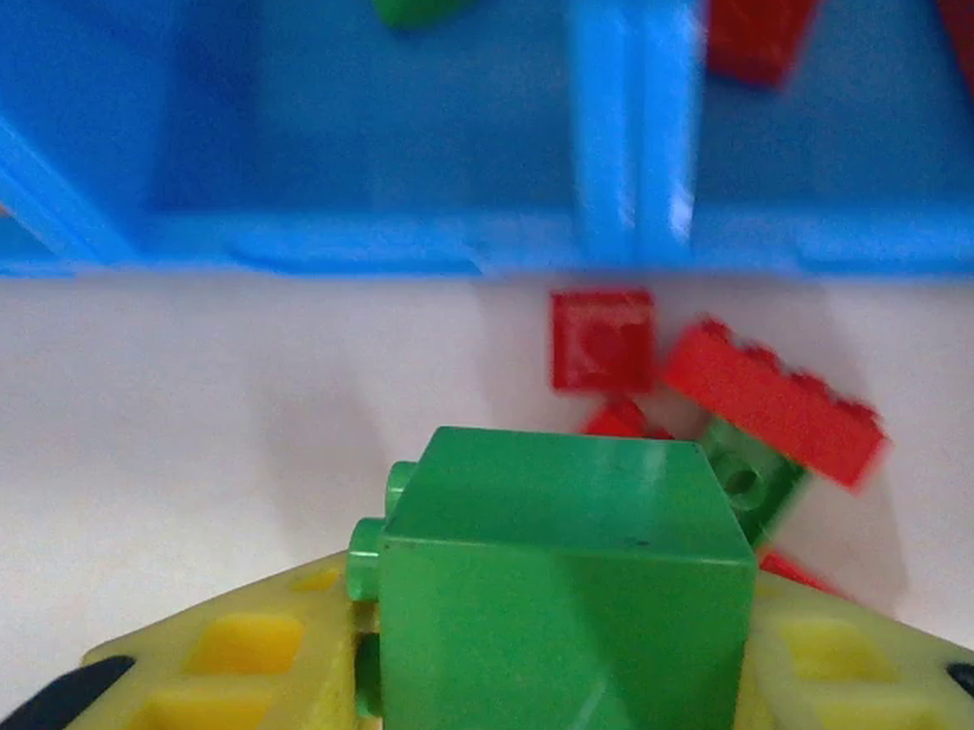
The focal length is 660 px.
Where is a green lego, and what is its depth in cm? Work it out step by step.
Position in the image: (561, 579)
Edges: (350, 591), (751, 591)
Span in pixels = 751 − 350 = 401 px
True span ≈ 4.3 cm
Depth = focal length × true span / span in pixels = 660 × 4.3 / 401 = 7.1 cm
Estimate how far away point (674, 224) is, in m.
0.154
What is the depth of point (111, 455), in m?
0.254
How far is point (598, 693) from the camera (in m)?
0.070
